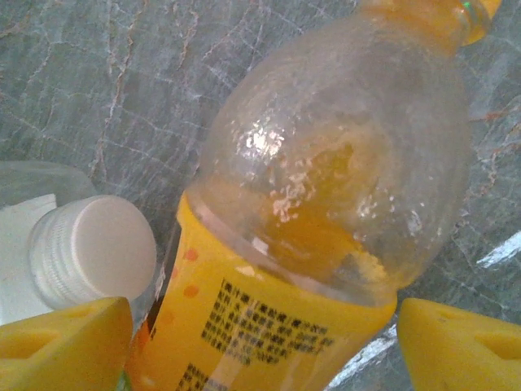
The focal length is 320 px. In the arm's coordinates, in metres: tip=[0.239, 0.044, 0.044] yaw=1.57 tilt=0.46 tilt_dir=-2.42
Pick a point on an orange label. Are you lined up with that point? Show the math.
Orange label: at (269, 314)
Where the gripper would land: (265, 312)
Offset right in the picture ≈ 0.009 m
Offset up in the picture ≈ 0.014 m
Picture right, in the arm's axes = (cos(yaw), sin(yaw)) = (cos(1.57), sin(1.57)) = (0.001, 1.000)
Picture up, in the arm's axes = (-sin(yaw), cos(yaw)) = (-1.000, 0.001)
Move = offset right × picture right + offset up × picture up = 0.009 × (0.001, 1.000) + 0.014 × (-1.000, 0.001) = (-0.014, 0.009) m
Goal = tip + move = (0.239, 0.044) + (-0.014, 0.009) = (0.225, 0.053) m
Length of the move = √((-0.014)² + 0.009²) = 0.017 m
Lined up (within 0.02 m)? 0.017 < 0.02, so yes
